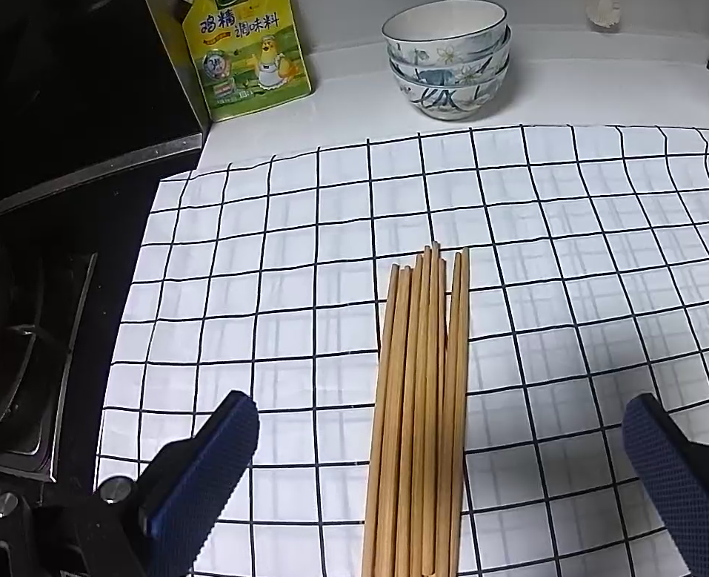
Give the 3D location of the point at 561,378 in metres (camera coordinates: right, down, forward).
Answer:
(0.137, 0.062, 0.277)

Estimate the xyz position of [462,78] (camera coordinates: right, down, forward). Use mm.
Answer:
(89, -184, 357)

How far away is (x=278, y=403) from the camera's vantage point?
30.9 centimetres

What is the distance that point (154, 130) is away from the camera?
471mm

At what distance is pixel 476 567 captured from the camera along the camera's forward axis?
228mm

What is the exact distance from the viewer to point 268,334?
338 millimetres

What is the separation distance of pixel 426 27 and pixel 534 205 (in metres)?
0.214

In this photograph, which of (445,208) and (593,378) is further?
(445,208)

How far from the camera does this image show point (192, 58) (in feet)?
1.464

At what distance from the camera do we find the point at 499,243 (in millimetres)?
340

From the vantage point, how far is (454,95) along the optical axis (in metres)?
0.374

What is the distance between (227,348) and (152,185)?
24.3 centimetres

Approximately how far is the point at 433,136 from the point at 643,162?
0.200m

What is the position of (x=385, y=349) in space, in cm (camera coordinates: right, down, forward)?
(2.1, 4.2, 31.1)

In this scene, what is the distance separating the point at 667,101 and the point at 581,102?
117mm

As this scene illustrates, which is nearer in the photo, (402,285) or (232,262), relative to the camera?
(402,285)

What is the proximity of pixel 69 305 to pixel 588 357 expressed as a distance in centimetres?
47.2

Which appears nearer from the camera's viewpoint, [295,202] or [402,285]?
[402,285]

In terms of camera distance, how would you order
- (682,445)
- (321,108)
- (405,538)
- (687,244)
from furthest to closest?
(321,108) > (687,244) > (405,538) > (682,445)

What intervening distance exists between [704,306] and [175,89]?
0.542 m

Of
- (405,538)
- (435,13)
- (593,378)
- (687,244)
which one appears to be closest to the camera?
(405,538)

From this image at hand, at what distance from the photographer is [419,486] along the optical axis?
10.11 inches

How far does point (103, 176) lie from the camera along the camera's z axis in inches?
19.81
